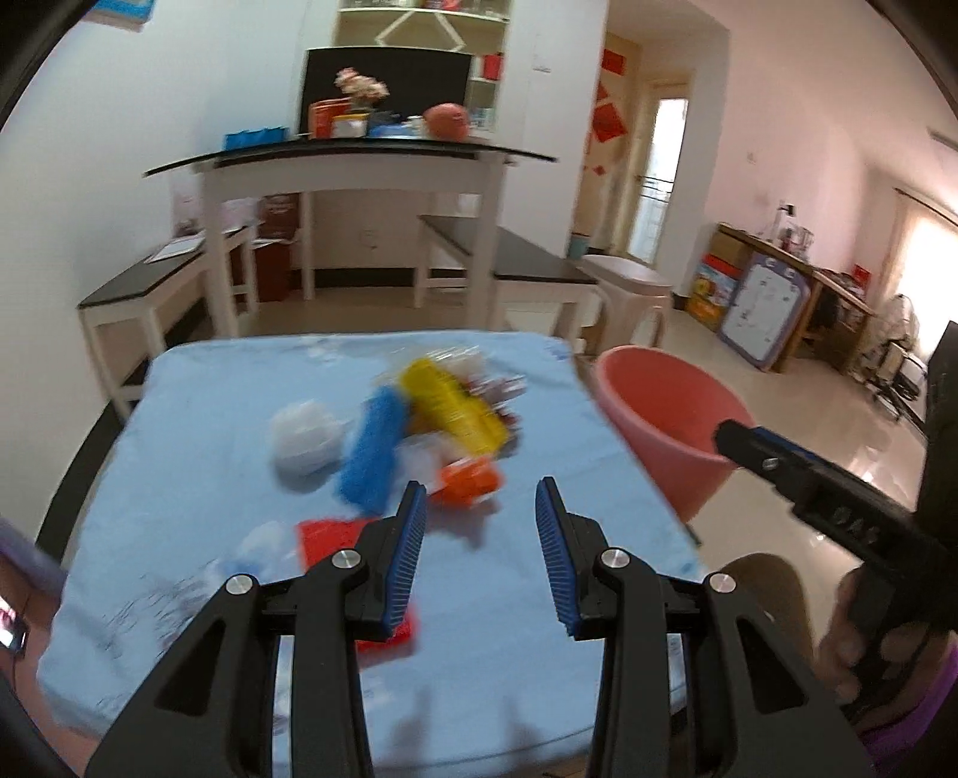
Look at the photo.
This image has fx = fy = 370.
| the yellow wrapper at x=455, y=403 measured width (metres) | 0.034 |
| distance the blue tablecloth at x=197, y=419 to the bucket at x=666, y=419 (metres) | 0.594 |
| depth reading for the white crumpled wad at x=302, y=440 (metres) | 0.250 |
| closer one (the blue tablecloth at x=197, y=419, the white desk at x=354, y=174) | blue tablecloth |
| estimated 3D distance, the red packet at x=329, y=539 to the orange packet at x=469, y=482 (metres) | 0.101 |
| nearer item, the yellow wrapper at x=455, y=403 vs the bucket at x=666, y=419 | yellow wrapper |
